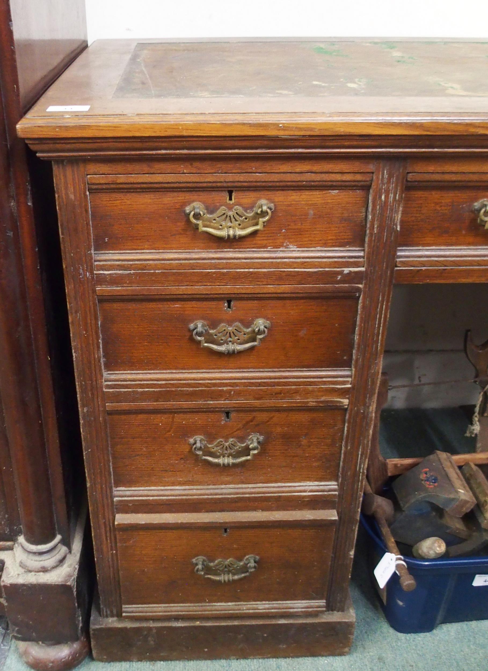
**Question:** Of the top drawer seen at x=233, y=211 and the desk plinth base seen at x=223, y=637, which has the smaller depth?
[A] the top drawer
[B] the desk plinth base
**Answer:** A

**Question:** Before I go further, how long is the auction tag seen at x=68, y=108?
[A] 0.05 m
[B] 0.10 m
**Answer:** A

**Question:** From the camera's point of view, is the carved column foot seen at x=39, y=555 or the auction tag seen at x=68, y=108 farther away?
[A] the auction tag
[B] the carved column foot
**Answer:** B

